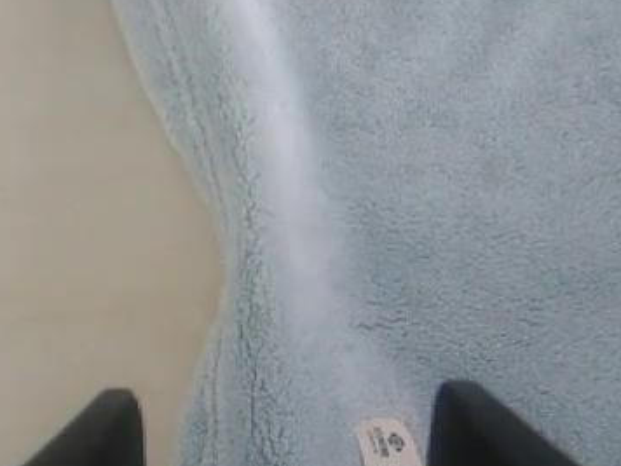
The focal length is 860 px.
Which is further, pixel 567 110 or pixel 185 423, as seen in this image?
pixel 567 110

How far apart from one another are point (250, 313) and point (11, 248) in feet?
0.280

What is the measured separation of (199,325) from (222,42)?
0.105 m

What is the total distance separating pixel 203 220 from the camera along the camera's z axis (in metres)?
0.290

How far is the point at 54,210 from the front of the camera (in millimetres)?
293

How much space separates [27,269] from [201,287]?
6.0 cm

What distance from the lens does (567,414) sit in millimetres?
265

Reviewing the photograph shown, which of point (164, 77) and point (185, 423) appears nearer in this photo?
point (185, 423)

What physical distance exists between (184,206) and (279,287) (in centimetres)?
4.4

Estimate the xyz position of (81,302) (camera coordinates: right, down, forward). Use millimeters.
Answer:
(-76, 23, 281)

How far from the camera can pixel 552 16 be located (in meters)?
0.312

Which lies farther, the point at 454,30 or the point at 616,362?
the point at 454,30

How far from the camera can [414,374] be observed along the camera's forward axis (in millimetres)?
271

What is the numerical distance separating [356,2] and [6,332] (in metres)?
0.169

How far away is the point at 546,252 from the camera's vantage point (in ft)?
0.927

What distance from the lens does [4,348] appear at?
0.911 ft

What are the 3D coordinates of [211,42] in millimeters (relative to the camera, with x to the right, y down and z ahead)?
(-36, -69, 312)

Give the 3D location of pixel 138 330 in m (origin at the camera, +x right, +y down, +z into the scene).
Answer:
(-0.056, 0.032, 0.278)

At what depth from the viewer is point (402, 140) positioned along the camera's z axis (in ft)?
0.976

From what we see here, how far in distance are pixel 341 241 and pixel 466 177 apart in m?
0.048

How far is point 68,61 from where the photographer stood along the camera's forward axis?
313 millimetres
